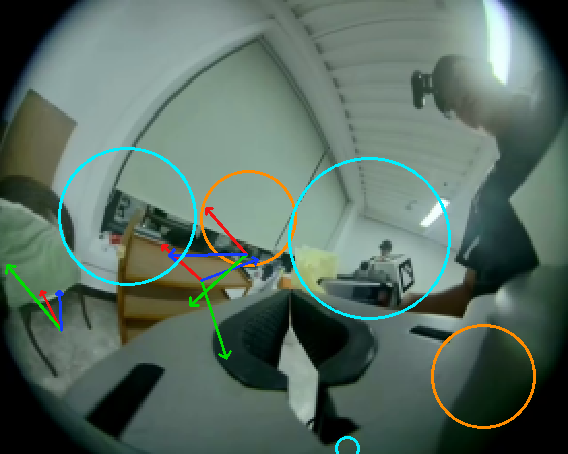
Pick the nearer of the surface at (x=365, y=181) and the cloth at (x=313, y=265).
the cloth at (x=313, y=265)
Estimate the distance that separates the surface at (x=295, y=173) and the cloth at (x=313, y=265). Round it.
around 1.6 m
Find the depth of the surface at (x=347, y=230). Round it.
around 3.4 m
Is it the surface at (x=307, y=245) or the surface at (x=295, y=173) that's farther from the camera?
the surface at (x=307, y=245)
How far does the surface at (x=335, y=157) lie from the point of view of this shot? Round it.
around 2.1 m
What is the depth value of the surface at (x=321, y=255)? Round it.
around 0.2 m
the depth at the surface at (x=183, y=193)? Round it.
around 0.8 m
